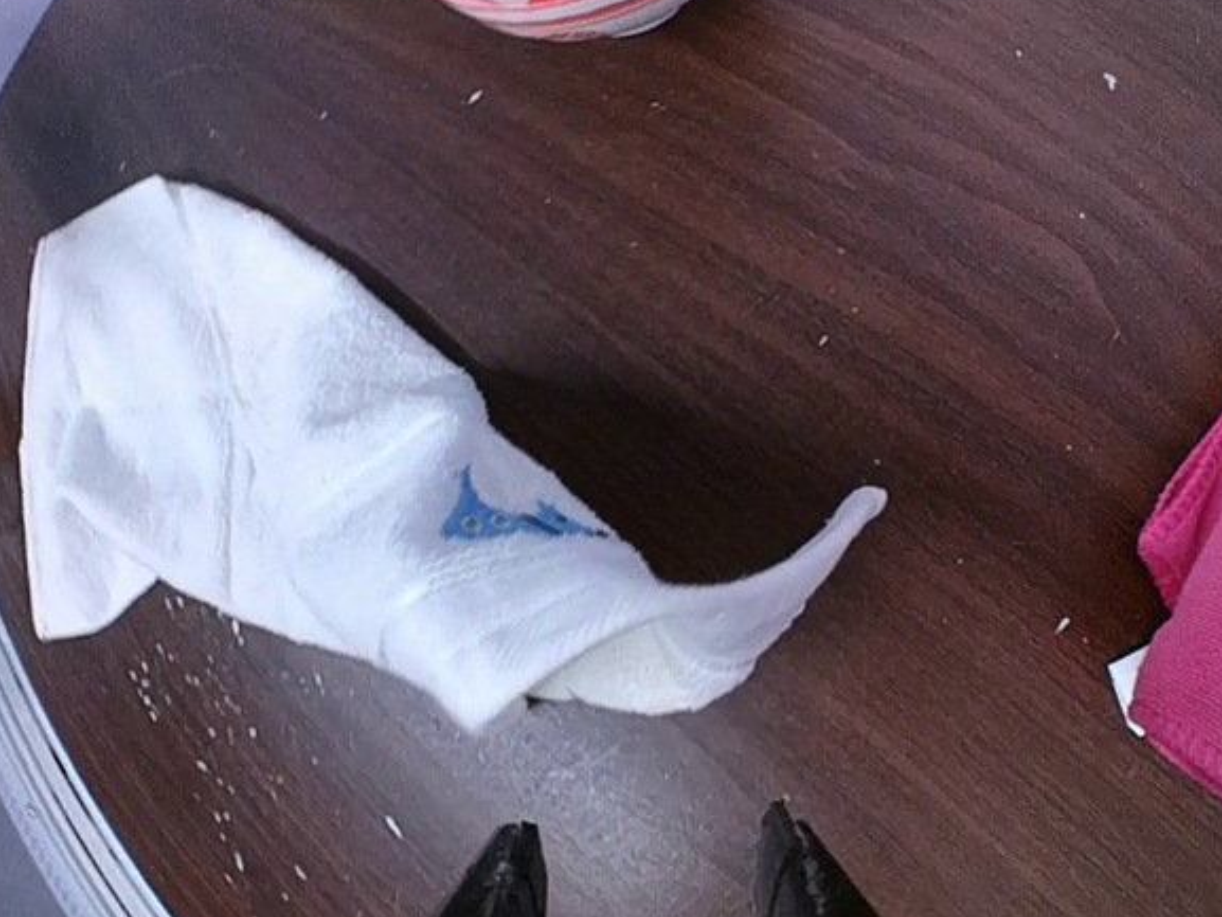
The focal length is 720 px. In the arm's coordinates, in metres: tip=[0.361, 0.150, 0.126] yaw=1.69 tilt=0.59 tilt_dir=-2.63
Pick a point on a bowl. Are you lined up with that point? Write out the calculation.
Bowl: at (560, 5)
Where the gripper would land: (746, 706)
Error right in the picture: about -0.032 m
Error up in the picture: about 0.190 m
Picture right, in the arm's axes = (cos(yaw), sin(yaw)) = (cos(1.69), sin(1.69)) = (-0.119, 0.993)
Picture up, in the arm's axes = (-sin(yaw), cos(yaw)) = (-0.993, -0.119)
Move = error right * picture right + error up * picture up = -0.032 * (-0.119, 0.993) + 0.190 * (-0.993, -0.119) = (-0.185, -0.054) m
Target = tip + move = (0.361, 0.150) + (-0.185, -0.054) = (0.176, 0.096) m
Distance to move = sqrt((-0.185)^2 + (-0.054)^2) = 0.193 m
Lined up (within 0.02 m)? 0.193 >= 0.02, so no
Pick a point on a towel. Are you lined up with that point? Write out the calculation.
Towel: at (244, 439)
Where the gripper would land: (746, 706)
Error right in the picture: about -0.191 m
Error up in the picture: about 0.091 m
Picture right, in the arm's axes = (cos(yaw), sin(yaw)) = (cos(1.69), sin(1.69)) = (-0.119, 0.993)
Picture up, in the arm's axes = (-sin(yaw), cos(yaw)) = (-0.993, -0.119)
Move = error right * picture right + error up * picture up = -0.191 * (-0.119, 0.993) + 0.091 * (-0.993, -0.119) = (-0.068, -0.200) m
Target = tip + move = (0.361, 0.150) + (-0.068, -0.200) = (0.293, -0.050) m
Distance to move = sqrt((-0.068)^2 + (-0.200)^2) = 0.211 m
Lined up (within 0.02 m)? 0.211 >= 0.02, so no
